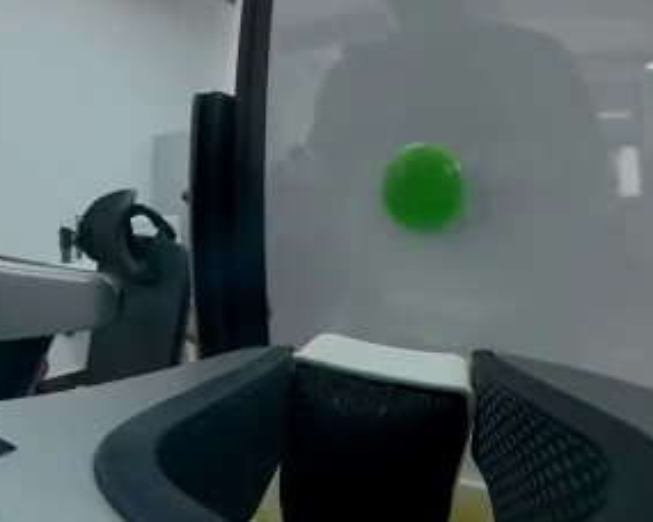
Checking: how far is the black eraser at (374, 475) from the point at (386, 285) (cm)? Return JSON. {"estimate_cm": 7}
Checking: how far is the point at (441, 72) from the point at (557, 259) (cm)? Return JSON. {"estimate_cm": 8}
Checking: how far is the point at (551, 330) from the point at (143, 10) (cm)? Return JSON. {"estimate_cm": 306}
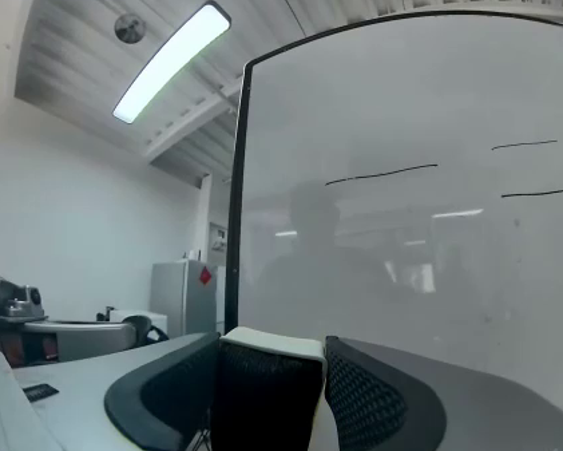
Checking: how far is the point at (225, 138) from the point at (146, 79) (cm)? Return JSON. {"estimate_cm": 141}
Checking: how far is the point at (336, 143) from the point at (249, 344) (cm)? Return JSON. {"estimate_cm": 25}
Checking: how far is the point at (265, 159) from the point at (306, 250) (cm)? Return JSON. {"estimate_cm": 16}
